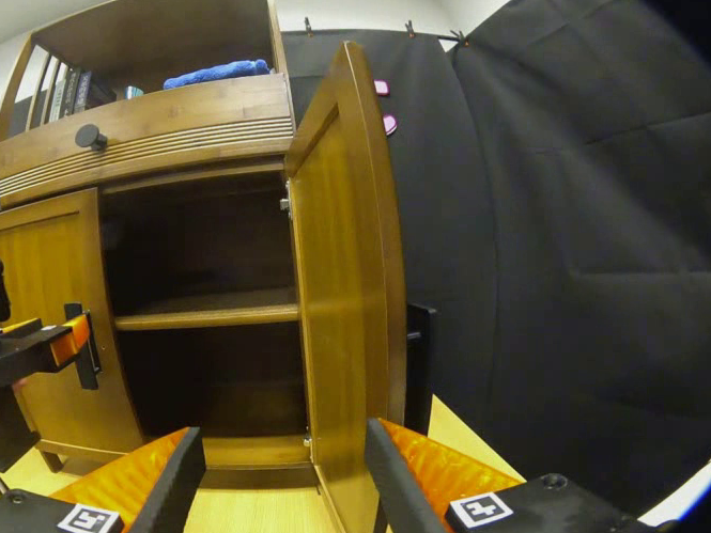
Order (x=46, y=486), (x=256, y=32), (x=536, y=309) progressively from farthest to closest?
(x=536, y=309), (x=256, y=32), (x=46, y=486)

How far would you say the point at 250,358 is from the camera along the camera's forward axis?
746 millimetres

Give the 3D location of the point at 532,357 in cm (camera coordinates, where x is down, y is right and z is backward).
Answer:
(30.6, 58.4, -94.9)

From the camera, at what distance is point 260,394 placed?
65.1cm

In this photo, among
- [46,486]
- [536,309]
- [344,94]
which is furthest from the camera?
[536,309]

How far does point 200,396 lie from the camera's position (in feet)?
2.030

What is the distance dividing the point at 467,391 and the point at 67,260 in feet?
3.809

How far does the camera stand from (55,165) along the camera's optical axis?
34.9 cm

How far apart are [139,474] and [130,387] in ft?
1.476

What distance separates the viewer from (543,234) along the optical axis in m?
0.929

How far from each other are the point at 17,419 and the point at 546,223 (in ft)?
3.874

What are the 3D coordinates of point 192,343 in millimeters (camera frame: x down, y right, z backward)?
(208, -378, -718)

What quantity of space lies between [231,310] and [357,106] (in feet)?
1.245

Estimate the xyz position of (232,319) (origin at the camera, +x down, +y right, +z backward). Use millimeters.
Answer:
(80, -159, -417)

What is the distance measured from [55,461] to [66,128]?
0.752m

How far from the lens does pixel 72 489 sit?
0.054 meters

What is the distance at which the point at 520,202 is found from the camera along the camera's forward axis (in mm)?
976

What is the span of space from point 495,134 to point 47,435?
149.4 centimetres

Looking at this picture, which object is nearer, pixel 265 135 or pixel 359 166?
pixel 359 166

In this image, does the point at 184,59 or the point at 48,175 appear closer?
the point at 48,175

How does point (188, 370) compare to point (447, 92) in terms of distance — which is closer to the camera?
point (188, 370)

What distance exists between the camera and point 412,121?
3.320 ft

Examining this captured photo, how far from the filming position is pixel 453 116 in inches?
40.44
